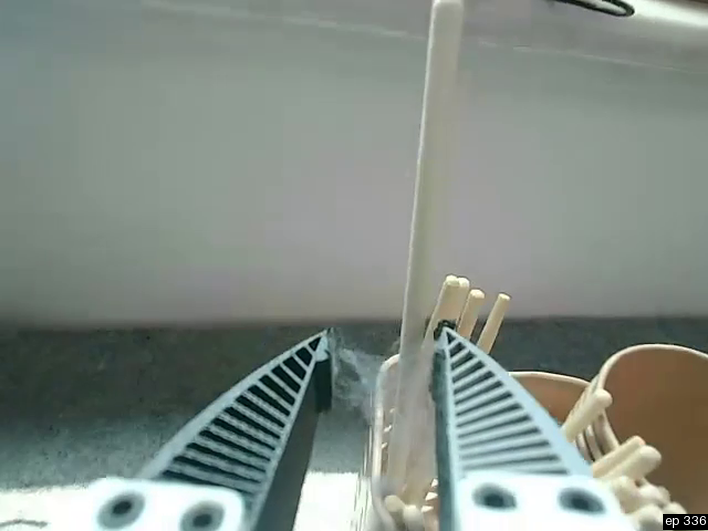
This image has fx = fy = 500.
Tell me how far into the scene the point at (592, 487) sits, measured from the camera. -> 7.5 centimetres.
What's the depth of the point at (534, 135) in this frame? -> 33.5 centimetres.
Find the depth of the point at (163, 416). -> 34.1 centimetres.
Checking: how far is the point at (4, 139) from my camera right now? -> 28.5 centimetres.
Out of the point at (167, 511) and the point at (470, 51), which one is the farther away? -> The point at (470, 51).
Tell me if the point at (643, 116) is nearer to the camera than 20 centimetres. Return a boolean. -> False
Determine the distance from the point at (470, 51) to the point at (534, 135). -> 8.2 centimetres.
